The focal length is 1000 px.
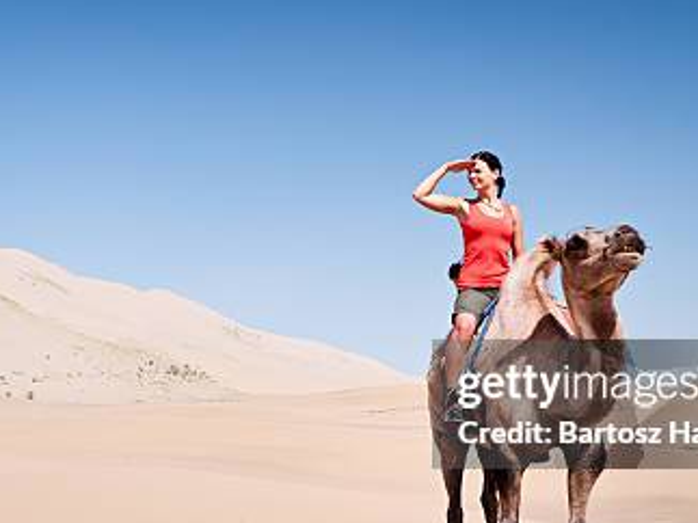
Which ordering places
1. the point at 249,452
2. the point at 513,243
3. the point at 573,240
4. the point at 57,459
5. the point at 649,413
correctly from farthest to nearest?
the point at 649,413
the point at 249,452
the point at 57,459
the point at 513,243
the point at 573,240

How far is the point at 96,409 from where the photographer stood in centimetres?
3513

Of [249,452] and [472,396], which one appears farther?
[249,452]

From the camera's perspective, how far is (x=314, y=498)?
602 inches

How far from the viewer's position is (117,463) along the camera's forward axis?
19.4 metres

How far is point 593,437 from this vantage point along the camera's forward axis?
24.2 ft

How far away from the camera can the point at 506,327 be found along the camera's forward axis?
24.9 feet

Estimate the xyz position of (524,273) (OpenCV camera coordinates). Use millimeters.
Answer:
(1327, 91, 7674)

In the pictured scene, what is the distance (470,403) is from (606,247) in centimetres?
165

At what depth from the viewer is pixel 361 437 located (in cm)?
2951

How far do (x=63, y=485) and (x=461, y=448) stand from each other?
786cm

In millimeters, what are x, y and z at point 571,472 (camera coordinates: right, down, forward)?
(1642, 1559, 7488)

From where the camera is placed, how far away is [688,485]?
71.6 feet

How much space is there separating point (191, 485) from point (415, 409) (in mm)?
31576

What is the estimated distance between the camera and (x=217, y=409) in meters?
36.5

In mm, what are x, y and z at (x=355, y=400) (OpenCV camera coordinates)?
(332, 7449, 53640)

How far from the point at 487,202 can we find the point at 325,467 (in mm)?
16407

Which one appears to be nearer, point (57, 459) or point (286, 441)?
point (57, 459)

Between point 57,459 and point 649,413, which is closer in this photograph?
point 57,459

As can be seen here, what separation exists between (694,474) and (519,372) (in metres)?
17.5

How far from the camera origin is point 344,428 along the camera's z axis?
32382mm

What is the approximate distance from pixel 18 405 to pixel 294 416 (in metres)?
10.5

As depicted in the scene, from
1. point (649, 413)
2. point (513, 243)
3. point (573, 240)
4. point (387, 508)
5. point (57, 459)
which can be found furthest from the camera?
point (649, 413)
